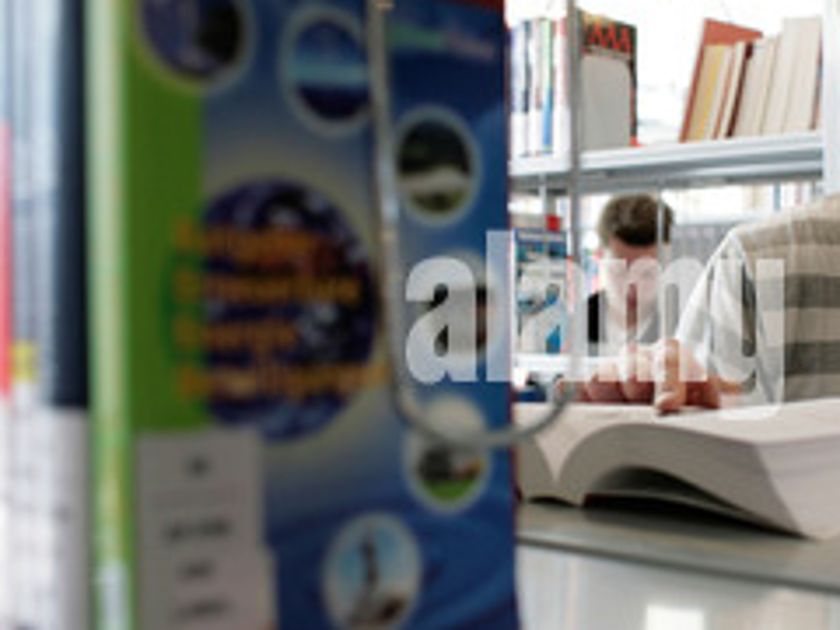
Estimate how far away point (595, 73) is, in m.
3.180
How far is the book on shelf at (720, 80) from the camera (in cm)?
308.4
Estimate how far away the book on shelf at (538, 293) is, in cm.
306.8
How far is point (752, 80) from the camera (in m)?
2.994
